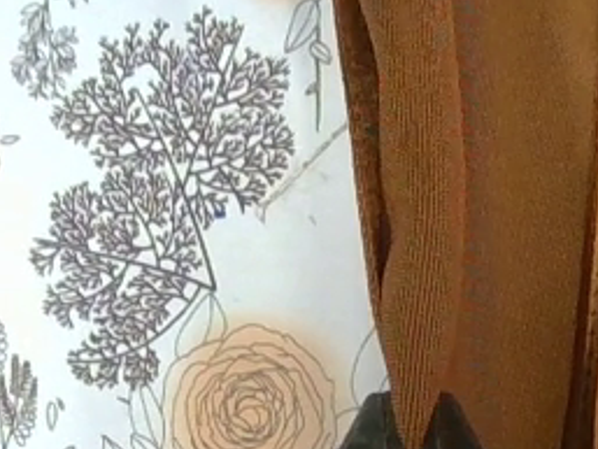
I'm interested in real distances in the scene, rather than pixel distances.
[request] Quick check: how far is the point at <578, 40> from the point at <308, 147>?
[reply] around 6.0 centimeters
[request] Where along the depth axis is the point at <308, 147>, counting from the camera?
[reply] around 19.6 centimeters
[request] Compute the norm of the vector from the point at <399, 15> to the point at <233, 226>.
[reply] around 7.1 centimeters
[request] What's the distance to the point at <233, 226> from the camera position?
[reply] around 20.0 centimeters
[request] What is the direct line distance between the point at <1, 371> and the point at <101, 98>?
[reply] around 6.7 centimeters
[request] Compare the depth of the point at <101, 98> and the point at <578, 40>. Which is farther?
[reply] the point at <101, 98>
